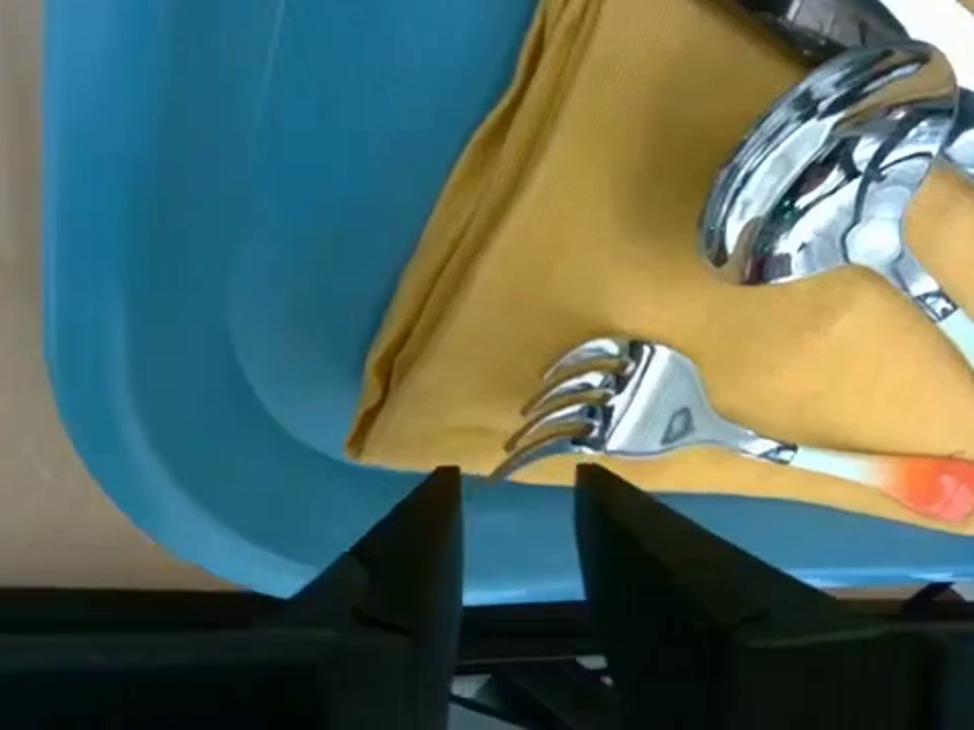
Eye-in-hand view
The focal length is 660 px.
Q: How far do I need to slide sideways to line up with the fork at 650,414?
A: Right 2.7 cm
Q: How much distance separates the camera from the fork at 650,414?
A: 12.2 cm
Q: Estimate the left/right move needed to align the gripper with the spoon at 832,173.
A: Right 4.3 cm
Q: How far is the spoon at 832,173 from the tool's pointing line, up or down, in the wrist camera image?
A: Up 5.0 cm
